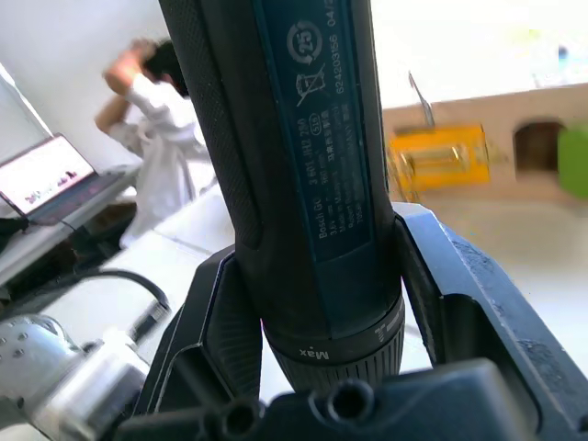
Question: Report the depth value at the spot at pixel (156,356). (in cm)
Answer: 6.2 cm

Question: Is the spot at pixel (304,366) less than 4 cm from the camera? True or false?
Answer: false

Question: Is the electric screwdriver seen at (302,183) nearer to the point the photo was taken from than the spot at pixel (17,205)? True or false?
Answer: true

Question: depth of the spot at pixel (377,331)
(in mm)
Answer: 81 mm

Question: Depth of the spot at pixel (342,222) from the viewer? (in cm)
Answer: 6.7 cm

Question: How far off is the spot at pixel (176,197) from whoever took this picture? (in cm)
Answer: 104.1 cm

